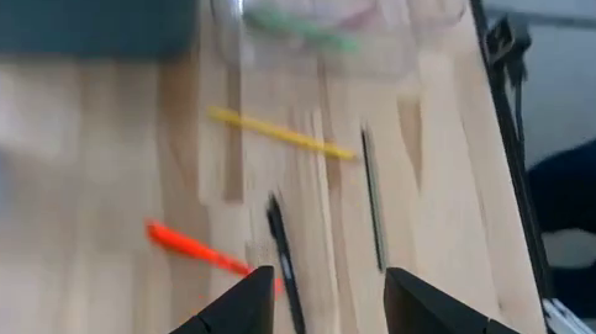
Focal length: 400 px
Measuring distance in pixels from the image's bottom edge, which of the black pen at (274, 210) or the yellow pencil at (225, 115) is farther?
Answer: the yellow pencil
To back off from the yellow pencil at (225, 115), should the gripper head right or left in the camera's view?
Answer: right
